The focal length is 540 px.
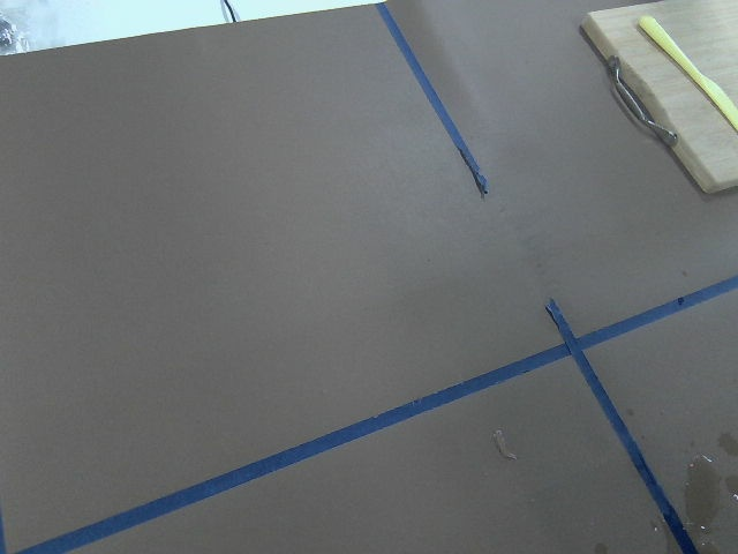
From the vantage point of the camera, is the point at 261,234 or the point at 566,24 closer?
the point at 261,234

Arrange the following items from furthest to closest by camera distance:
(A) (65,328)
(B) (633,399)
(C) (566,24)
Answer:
(C) (566,24), (B) (633,399), (A) (65,328)

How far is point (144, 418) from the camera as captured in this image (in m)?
0.348

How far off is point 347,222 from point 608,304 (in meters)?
0.224

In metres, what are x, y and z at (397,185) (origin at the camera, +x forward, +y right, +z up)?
(0.460, 0.024, 0.081)

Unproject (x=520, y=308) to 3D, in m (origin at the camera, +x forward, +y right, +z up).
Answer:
(0.426, 0.120, -0.023)

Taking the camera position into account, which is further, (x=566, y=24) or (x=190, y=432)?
(x=566, y=24)

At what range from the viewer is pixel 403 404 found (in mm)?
378

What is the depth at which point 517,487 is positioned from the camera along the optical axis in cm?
36.5

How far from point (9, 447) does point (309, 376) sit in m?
0.189

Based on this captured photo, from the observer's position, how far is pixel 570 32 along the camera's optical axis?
1.916 feet

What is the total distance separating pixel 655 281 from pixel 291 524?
1.154ft

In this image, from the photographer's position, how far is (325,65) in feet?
1.667

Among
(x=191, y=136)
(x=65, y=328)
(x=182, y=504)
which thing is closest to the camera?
(x=182, y=504)

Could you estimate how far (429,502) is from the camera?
352 millimetres

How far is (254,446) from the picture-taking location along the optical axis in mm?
351

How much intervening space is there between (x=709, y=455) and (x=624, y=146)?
28.9 cm

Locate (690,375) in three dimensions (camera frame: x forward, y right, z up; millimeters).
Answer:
(422, 253, -75)

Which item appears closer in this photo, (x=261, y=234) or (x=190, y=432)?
(x=190, y=432)

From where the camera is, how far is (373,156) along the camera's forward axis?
0.469 m

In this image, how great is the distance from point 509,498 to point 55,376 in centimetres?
31.1

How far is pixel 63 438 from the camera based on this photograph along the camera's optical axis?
0.336 m

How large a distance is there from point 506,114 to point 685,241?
199mm
